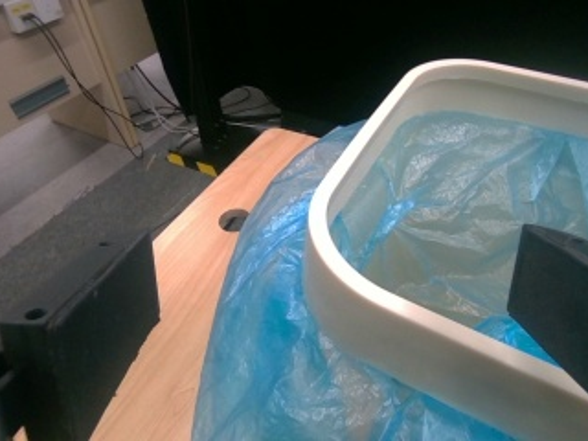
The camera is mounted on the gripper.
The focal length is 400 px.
Report the depth value at the bag near (452, 201).
A. 8.3 cm B. 13.1 cm C. 20.4 cm
C.
Does the spot at (258, 221) or the spot at (390, 48) sit farther from the camera?
A. the spot at (390, 48) B. the spot at (258, 221)
A.
How far does the spot at (302, 153) lie from the point of view of this shot?
A. 33.4 cm B. 15.5 cm C. 22.7 cm D. 10.5 cm
C.
The spot at (111, 87) is how far from the bag near (452, 201)?
A. 165.1 cm B. 91.9 cm C. 51.2 cm D. 296.5 cm
A.
